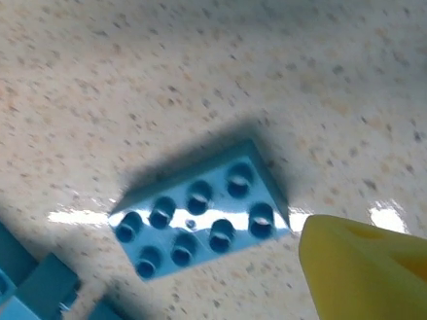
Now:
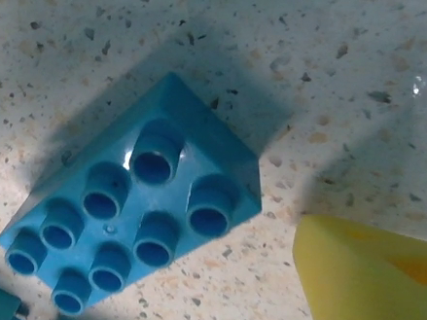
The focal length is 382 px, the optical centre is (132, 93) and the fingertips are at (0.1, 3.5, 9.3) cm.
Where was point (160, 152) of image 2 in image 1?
[242, 182]
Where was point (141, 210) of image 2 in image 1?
[216, 216]
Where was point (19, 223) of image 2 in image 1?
[129, 208]
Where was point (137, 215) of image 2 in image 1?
[213, 219]
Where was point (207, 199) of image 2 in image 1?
[262, 216]
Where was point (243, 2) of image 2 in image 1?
[304, 110]
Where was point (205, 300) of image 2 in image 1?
[223, 303]
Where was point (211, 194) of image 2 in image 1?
[265, 214]
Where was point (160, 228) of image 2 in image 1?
[226, 229]
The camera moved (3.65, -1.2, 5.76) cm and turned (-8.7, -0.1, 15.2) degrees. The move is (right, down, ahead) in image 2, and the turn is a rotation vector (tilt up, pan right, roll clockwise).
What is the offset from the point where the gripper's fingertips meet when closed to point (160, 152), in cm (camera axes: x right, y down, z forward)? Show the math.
In image 1: (242, 182)
Lens distortion: small
Corrected for the turn = (242, 182) rotated by (8.7, 0.1, -15.2) degrees = (252, 92)
Disparity in x = 252 - 160 = 92 px
Pixels from centre = 252 - 132 = 120 px
Depth = (focal length * move right - pixels from centre * move ahead) / disparity = (382 * 3.65 - 120 * 5.76) / 92 = (1394.3 - 691.2) / 92 = 703.1 / 92 = 7.6 cm
Right of the camera = (x - centre x) * depth / focal length = (160 - 132) * 7.6 / 382 = 0.6 cm
Down from the camera = (y - centre y) * depth / focal length = (152 - 93) * 7.6 / 382 = 1.2 cm
From the fingertips = (right, down, depth) - fingertips = (0.6, 1.2, 7.6) - (0.1, 3.5, 9.3) = (0.5, -2.3, -1.7) cm
Between the fingers? no
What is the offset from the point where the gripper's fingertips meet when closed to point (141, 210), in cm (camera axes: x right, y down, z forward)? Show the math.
In image 1: (216, 216)
Lens distortion: small
Corrected for the turn = (216, 216) rotated by (8.7, 0.1, -15.2) degrees = (235, 130)
Disparity in x = 235 - 141 = 94 px
Pixels from centre = 235 - 132 = 103 px
Depth = (focal length * move right - pixels from centre * move ahead) / disparity = (382 * 3.65 - 103 * 5.76) / 94 = (1394.3 - 593.28) / 94 = 801.02 / 94 = 8.5 cm
Right of the camera = (x - centre x) * depth / focal length = (141 - 132) * 8.5 / 382 = 0.2 cm
Down from the camera = (y - centre y) * depth / focal length = (210 - 93) * 8.5 / 382 = 2.6 cm
From the fingertips = (right, down, depth) - fingertips = (0.2, 2.6, 8.5) - (0.1, 3.5, 9.3) = (0.1, -0.9, -0.8) cm
Between the fingers? maybe
